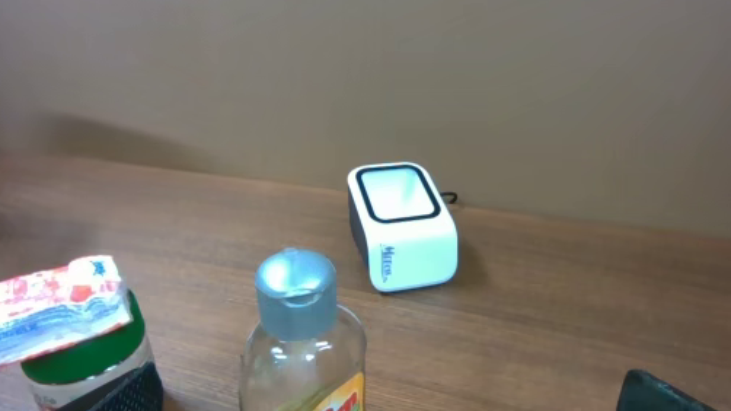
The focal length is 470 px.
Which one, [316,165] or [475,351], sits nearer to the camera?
[475,351]

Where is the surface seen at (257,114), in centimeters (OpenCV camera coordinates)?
(-15.3, -12.9, 68.2)

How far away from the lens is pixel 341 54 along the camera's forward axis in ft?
1.986

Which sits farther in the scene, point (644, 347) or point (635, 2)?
point (635, 2)

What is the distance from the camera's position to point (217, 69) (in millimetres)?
673

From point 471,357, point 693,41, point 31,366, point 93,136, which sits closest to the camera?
point 31,366

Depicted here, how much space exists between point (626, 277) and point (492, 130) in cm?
23.0

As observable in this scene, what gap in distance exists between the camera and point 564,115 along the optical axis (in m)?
0.546

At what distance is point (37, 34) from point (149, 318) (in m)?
0.579

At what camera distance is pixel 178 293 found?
0.454m

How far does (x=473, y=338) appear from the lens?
1.273 ft

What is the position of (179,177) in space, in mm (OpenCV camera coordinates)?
(-285, -43, 744)

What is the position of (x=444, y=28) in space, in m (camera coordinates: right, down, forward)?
(0.093, -0.206, 0.551)

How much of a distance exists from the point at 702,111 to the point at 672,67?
6.1 cm

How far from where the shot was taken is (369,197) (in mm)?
470

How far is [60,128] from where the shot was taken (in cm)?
81.8

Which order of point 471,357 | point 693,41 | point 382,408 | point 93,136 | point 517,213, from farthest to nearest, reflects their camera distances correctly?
point 93,136 > point 517,213 > point 693,41 > point 471,357 > point 382,408

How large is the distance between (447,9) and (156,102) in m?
0.456

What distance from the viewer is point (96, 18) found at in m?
0.703

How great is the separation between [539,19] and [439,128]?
17.0cm

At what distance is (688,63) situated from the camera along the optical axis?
482mm

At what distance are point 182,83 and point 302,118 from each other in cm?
19.1

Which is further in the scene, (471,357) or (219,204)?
(219,204)
